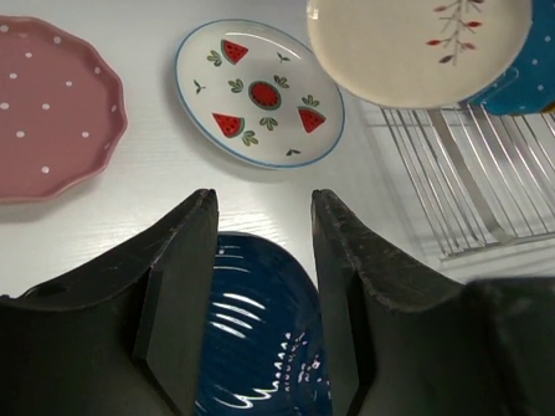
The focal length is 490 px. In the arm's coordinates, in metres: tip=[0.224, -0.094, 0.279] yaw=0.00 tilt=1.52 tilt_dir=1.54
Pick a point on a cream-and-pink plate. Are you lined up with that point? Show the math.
Cream-and-pink plate: pixel (420, 10)
Going straight down, the gripper lands at: (124, 368)
Offset right in the picture ≈ 0.199 m
Offset up in the picture ≈ 0.302 m
Picture right, in the arm's axes = (cos(yaw), sin(yaw)) = (cos(0.00), sin(0.00)) = (1.000, 0.000)
Picture up, in the arm's axes = (-sin(yaw), cos(yaw)) = (0.000, 1.000)
Move = offset right × picture right + offset up × picture up = 0.199 × (1.000, 0.000) + 0.302 × (0.000, 1.000) = (0.199, 0.302) m
Goal = tip + move = (0.224, -0.094) + (0.199, 0.302) = (0.423, 0.208) m
Distance to move = √(0.199² + 0.302²) = 0.362 m
Lined up (within 0.02 m)? 0.362 ≥ 0.02, so no
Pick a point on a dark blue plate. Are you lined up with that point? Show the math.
Dark blue plate: pixel (262, 383)
Going straight down, the gripper lands at: (124, 368)
Offset right in the picture ≈ 0.100 m
Offset up in the picture ≈ -0.007 m
Picture right, in the arm's axes = (cos(yaw), sin(yaw)) = (cos(0.00), sin(0.00)) = (1.000, 0.000)
Picture up, in the arm's axes = (-sin(yaw), cos(yaw)) = (0.000, 1.000)
Move = offset right × picture right + offset up × picture up = 0.100 × (1.000, 0.000) + (-0.007) × (0.000, 1.000) = (0.100, -0.007) m
Goal = tip + move = (0.224, -0.094) + (0.100, -0.007) = (0.324, -0.101) m
Distance to move = √(0.100² + (-0.007)²) = 0.100 m
Lined up (within 0.02 m)? 0.100 ≥ 0.02, so no
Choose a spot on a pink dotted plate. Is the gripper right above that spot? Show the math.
Pink dotted plate: pixel (3, 107)
Going straight down, the gripper lands at: (124, 368)
Offset right in the picture ≈ -0.136 m
Offset up in the picture ≈ 0.192 m
Picture right, in the arm's axes = (cos(yaw), sin(yaw)) = (cos(0.00), sin(0.00)) = (1.000, 0.000)
Picture up, in the arm's axes = (-sin(yaw), cos(yaw)) = (0.000, 1.000)
Move = offset right × picture right + offset up × picture up = -0.136 × (1.000, 0.000) + 0.192 × (0.000, 1.000) = (-0.136, 0.192) m
Goal = tip + move = (0.224, -0.094) + (-0.136, 0.192) = (0.088, 0.098) m
Distance to move = √((-0.136)² + 0.192²) = 0.235 m
Lined up (within 0.02 m)? 0.235 ≥ 0.02, so no
